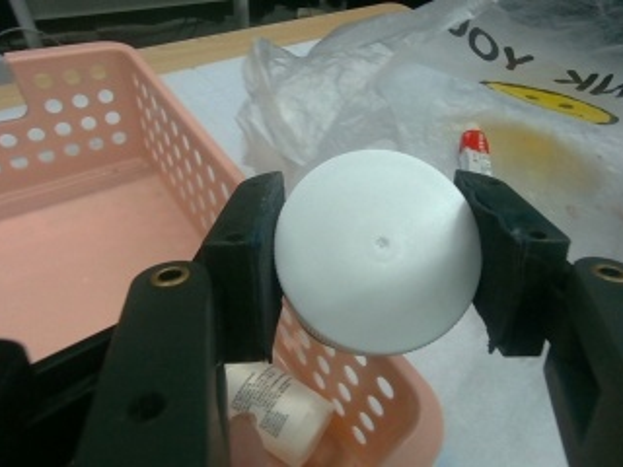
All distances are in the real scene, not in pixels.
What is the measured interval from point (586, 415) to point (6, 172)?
324mm

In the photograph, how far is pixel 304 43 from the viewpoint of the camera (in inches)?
19.19

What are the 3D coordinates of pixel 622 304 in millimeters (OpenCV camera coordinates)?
(48, 11, 61)

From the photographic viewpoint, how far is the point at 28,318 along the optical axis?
0.758 feet

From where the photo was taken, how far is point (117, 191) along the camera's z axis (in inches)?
11.76

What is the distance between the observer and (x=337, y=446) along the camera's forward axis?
0.194 metres

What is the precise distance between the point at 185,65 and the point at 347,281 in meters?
0.419

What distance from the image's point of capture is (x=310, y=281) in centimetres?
9.0

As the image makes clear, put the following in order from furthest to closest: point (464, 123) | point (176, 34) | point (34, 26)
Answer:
point (176, 34)
point (34, 26)
point (464, 123)

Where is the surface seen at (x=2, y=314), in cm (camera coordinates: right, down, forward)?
(-16.0, 4.2, 23.1)

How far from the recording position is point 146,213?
28.8cm

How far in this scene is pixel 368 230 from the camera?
0.091m

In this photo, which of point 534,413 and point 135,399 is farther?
point 534,413

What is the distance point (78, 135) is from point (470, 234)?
28.0 centimetres

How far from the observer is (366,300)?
0.088 m

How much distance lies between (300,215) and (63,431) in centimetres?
5.6

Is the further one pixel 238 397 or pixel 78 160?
pixel 78 160

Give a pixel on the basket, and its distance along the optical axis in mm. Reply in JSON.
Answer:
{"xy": [51, 263], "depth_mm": 255}
